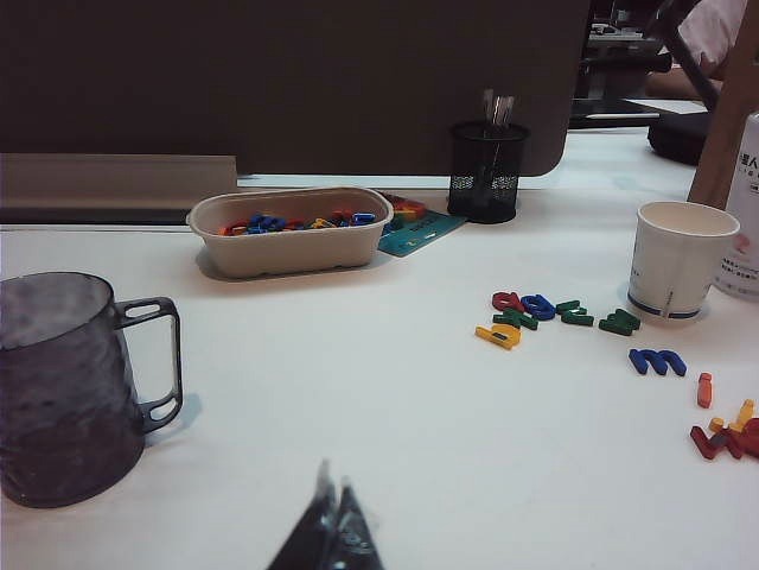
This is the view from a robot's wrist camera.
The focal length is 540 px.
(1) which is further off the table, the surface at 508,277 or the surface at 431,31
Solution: The one that's higher is the surface at 431,31.
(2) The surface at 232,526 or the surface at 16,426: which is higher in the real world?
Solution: The one that's higher is the surface at 16,426.
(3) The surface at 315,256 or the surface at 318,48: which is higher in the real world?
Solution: Of the surface at 315,256 and the surface at 318,48, the surface at 318,48 is higher.
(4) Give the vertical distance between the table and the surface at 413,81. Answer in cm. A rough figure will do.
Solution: Measured up from the table, the surface at 413,81 is at 14 cm.
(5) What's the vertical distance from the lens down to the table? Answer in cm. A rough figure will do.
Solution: The camera is 23 cm above the table.
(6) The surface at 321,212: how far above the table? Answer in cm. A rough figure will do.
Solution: Relative to the table, the height of the surface at 321,212 is 3 cm.
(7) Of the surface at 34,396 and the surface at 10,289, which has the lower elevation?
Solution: The one that's lower is the surface at 34,396.
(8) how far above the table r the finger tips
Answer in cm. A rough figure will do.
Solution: To bring its tips level with the table, the hand must descend 15 cm.
